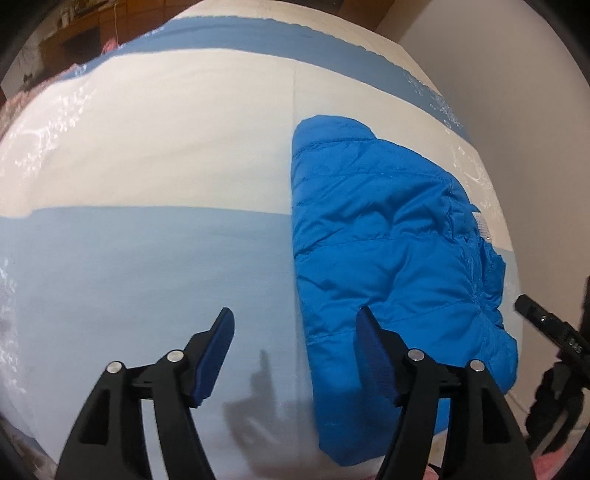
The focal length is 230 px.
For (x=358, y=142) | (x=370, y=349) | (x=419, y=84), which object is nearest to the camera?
(x=370, y=349)

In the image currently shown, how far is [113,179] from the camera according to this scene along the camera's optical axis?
0.176 metres

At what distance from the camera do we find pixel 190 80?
0.780 ft

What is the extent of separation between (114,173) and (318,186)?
0.724 ft

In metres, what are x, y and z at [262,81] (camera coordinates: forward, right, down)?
(0.274, -0.053, -0.255)

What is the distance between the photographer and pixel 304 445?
16.6cm

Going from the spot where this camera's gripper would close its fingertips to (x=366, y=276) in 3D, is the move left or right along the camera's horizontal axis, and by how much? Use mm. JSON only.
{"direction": "right", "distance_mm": 55}

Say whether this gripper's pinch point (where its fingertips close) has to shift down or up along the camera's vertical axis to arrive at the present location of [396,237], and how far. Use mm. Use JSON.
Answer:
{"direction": "up", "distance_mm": 46}

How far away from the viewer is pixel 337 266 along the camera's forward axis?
18.0 cm

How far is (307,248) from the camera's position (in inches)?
7.45

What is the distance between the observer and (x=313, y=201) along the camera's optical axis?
0.198 m

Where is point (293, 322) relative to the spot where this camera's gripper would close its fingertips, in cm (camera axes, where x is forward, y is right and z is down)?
(7.0, -0.3, 3.1)

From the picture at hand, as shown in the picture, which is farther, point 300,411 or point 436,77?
point 436,77

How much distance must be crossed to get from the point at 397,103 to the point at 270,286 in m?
0.459

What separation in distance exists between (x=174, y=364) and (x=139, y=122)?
28.4 cm

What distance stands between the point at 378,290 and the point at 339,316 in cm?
3.8

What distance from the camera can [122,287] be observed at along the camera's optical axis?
158mm

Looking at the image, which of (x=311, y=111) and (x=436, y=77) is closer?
(x=311, y=111)

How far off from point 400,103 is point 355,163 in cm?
34.6

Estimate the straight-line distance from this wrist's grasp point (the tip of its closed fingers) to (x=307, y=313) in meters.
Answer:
0.046

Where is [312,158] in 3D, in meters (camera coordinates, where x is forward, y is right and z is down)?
(0.214, 0.015, -0.091)

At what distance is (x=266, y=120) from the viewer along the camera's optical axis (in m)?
0.253

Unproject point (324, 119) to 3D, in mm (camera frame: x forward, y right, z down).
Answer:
(235, 32, -153)

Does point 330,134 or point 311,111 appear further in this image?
point 311,111

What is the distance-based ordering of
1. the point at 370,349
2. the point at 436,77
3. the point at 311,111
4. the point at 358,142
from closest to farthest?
1. the point at 370,349
2. the point at 358,142
3. the point at 311,111
4. the point at 436,77

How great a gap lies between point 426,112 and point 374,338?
1.934 ft

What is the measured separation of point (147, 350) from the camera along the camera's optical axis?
5.98 inches
